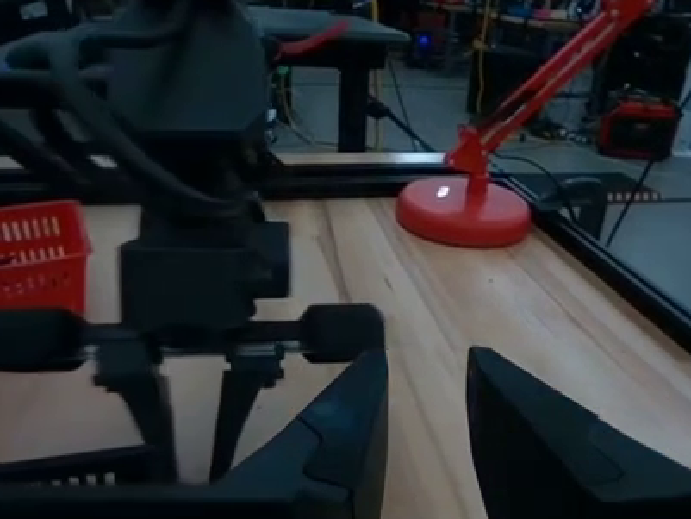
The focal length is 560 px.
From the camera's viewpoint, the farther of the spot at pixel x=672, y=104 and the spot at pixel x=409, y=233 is the spot at pixel x=672, y=104.
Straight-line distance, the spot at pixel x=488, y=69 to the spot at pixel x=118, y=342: 4465 millimetres.
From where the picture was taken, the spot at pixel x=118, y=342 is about 257 millimetres away.
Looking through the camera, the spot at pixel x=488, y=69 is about 4287 millimetres away.
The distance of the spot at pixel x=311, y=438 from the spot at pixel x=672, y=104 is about 4386 millimetres.
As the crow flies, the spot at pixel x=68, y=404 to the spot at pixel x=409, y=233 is 358 millimetres.
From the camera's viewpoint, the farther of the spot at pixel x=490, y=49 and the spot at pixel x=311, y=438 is the spot at pixel x=490, y=49.
